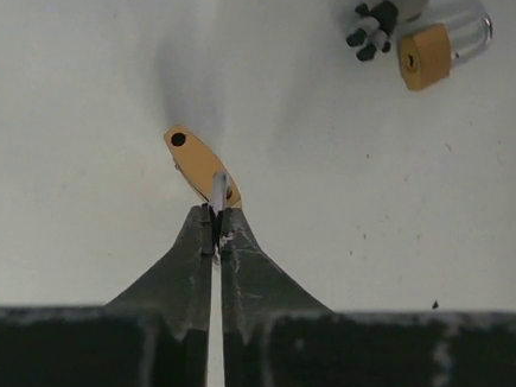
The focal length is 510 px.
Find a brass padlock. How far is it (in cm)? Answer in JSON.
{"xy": [430, 58], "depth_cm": 26.5}
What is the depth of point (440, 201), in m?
0.309
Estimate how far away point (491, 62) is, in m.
0.309
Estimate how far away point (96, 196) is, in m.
0.206
